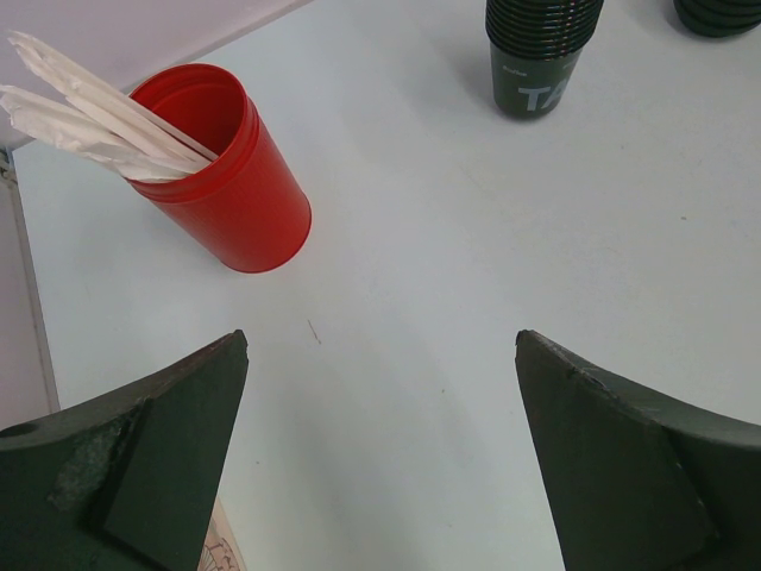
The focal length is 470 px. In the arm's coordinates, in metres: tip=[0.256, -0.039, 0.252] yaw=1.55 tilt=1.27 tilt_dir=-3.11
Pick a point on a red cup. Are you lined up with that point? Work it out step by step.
Red cup: at (244, 207)
Where the gripper would land, going straight down: (433, 424)
Offset right in the picture ≈ -0.128 m
Offset up in the picture ≈ 0.151 m
Picture right, in the arm's axes = (cos(yaw), sin(yaw)) = (cos(1.55), sin(1.55)) = (0.021, 1.000)
Picture up, in the arm's axes = (-sin(yaw), cos(yaw)) = (-1.000, 0.021)
Move = offset right × picture right + offset up × picture up = -0.128 × (0.021, 1.000) + 0.151 × (-1.000, 0.021) = (-0.154, -0.125) m
Goal = tip + move = (0.256, -0.039) + (-0.154, -0.125) = (0.102, -0.164) m
Length of the move = √((-0.154)² + (-0.125)²) = 0.198 m
Lined up (within 0.02 m)? 0.198 ≥ 0.02, so no
